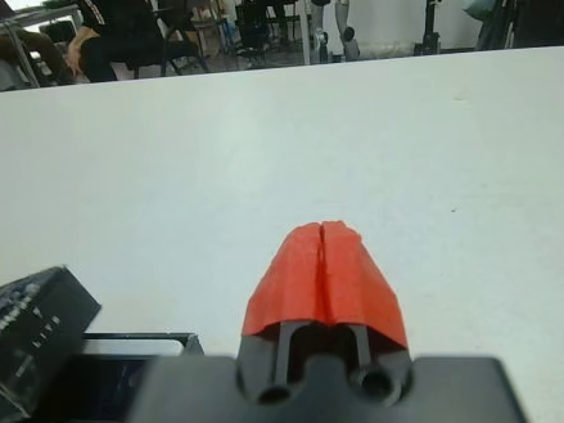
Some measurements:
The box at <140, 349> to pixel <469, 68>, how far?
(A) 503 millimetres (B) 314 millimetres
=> A
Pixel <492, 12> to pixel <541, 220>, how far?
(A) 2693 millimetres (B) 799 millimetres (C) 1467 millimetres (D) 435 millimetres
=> A
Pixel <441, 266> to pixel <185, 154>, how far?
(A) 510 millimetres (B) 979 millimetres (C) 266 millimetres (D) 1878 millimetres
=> C
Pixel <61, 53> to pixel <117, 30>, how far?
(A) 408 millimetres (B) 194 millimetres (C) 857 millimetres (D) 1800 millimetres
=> C
